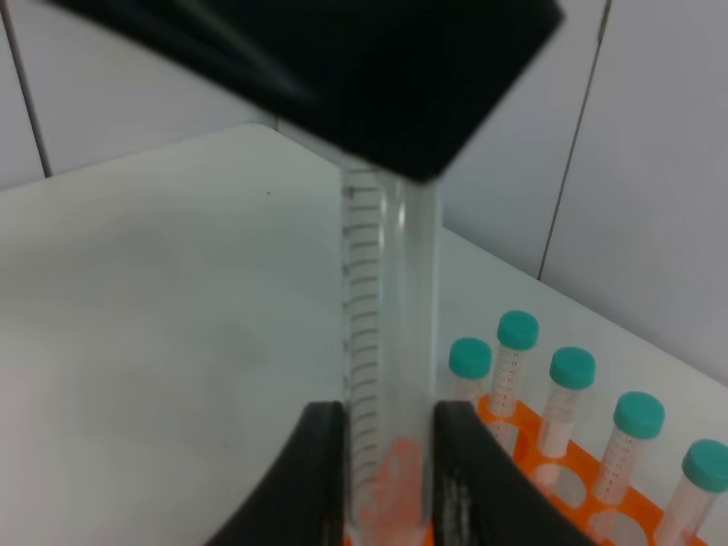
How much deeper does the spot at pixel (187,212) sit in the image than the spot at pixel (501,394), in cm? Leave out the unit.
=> 25.2
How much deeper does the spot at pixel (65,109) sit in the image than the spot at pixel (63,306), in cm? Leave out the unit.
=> 12.2
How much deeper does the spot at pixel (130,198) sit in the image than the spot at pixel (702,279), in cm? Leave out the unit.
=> 16.4
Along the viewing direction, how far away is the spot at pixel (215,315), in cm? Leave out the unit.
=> 51.9
